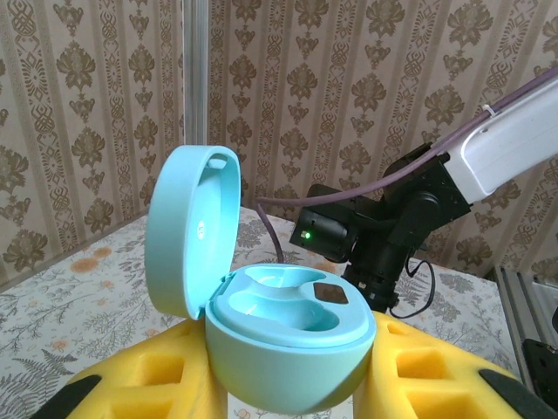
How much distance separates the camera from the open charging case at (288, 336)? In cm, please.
Approximately 6.8 cm.
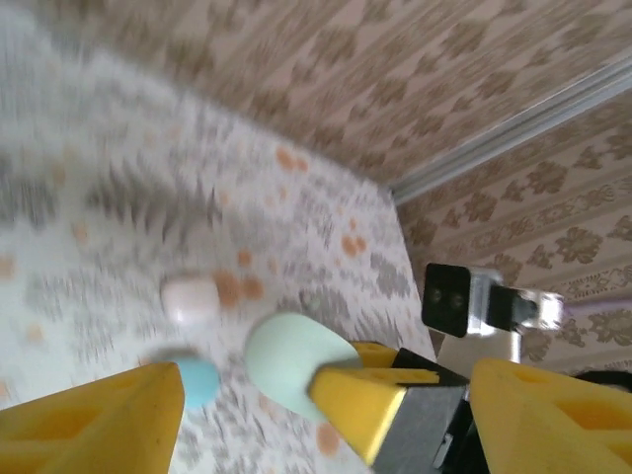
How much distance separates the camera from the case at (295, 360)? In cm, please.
Approximately 17.3 cm.
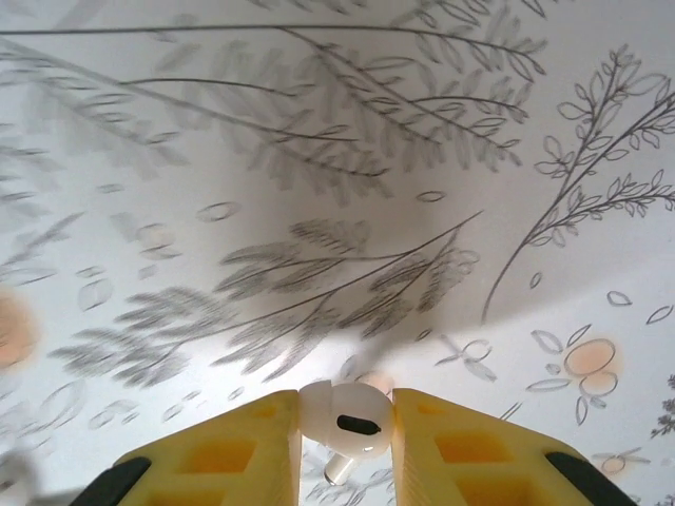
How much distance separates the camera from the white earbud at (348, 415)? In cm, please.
Approximately 8.5 cm.
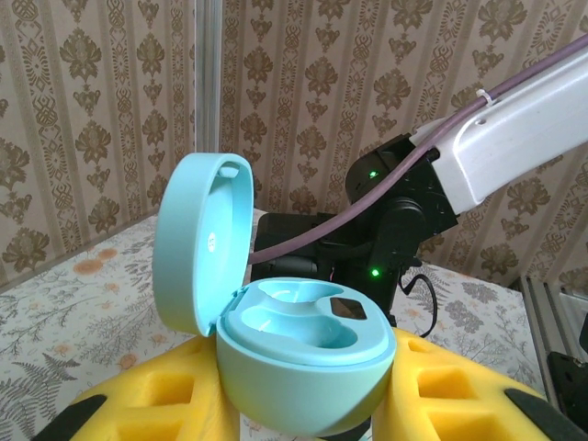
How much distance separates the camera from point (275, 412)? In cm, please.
Approximately 6.5 cm.
